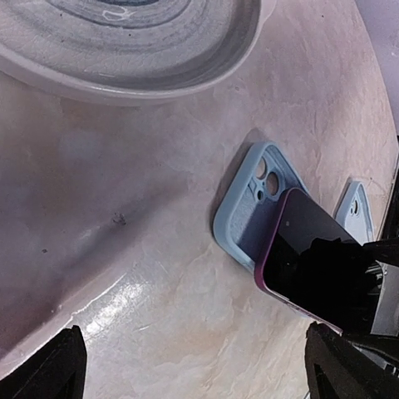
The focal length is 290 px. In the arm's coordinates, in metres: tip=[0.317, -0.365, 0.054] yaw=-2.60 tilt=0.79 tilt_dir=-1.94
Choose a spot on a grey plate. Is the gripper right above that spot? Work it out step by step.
Grey plate: at (116, 58)
Going straight down, the gripper lands at: (131, 308)
Gap right in the picture ≈ -0.012 m
Gap up in the picture ≈ 0.111 m
Picture right, in the arm's axes = (cos(yaw), sin(yaw)) = (cos(-2.60), sin(-2.60)) = (-0.857, -0.516)
Picture up, in the arm's axes = (-sin(yaw), cos(yaw)) = (0.516, -0.857)
Move = gap right · picture right + gap up · picture up = -0.012 · (-0.857, -0.516) + 0.111 · (0.516, -0.857) = (0.068, -0.089) m
Target = tip + move = (0.317, -0.365) + (0.068, -0.089) = (0.385, -0.454) m
Distance to move = √(0.068² + (-0.089)²) = 0.112 m
Lined up (within 0.02 m)? 0.112 ≥ 0.02, so no
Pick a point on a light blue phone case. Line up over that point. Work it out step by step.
Light blue phone case: at (243, 212)
Going straight down, the gripper lands at: (131, 308)
Gap right in the picture ≈ 0.072 m
Gap up in the picture ≈ 0.043 m
Picture right, in the arm's axes = (cos(yaw), sin(yaw)) = (cos(-2.60), sin(-2.60)) = (-0.857, -0.516)
Picture up, in the arm's axes = (-sin(yaw), cos(yaw)) = (0.516, -0.857)
Move = gap right · picture right + gap up · picture up = 0.072 · (-0.857, -0.516) + 0.043 · (0.516, -0.857) = (-0.040, -0.074) m
Target = tip + move = (0.317, -0.365) + (-0.040, -0.074) = (0.277, -0.439) m
Distance to move = √((-0.040)² + (-0.074)²) = 0.084 m
Lined up already (within 0.02 m)? 0.084 ≥ 0.02, so no
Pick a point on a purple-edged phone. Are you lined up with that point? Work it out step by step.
Purple-edged phone: at (307, 254)
Going straight down, the gripper lands at: (131, 308)
Gap right in the picture ≈ 0.114 m
Gap up in the picture ≈ 0.013 m
Picture right, in the arm's axes = (cos(yaw), sin(yaw)) = (cos(-2.60), sin(-2.60)) = (-0.857, -0.516)
Picture up, in the arm's axes = (-sin(yaw), cos(yaw)) = (0.516, -0.857)
Move = gap right · picture right + gap up · picture up = 0.114 · (-0.857, -0.516) + 0.013 · (0.516, -0.857) = (-0.091, -0.070) m
Target = tip + move = (0.317, -0.365) + (-0.091, -0.070) = (0.226, -0.435) m
Distance to move = √((-0.091)² + (-0.070)²) = 0.115 m
Lined up (within 0.02 m)? 0.115 ≥ 0.02, so no
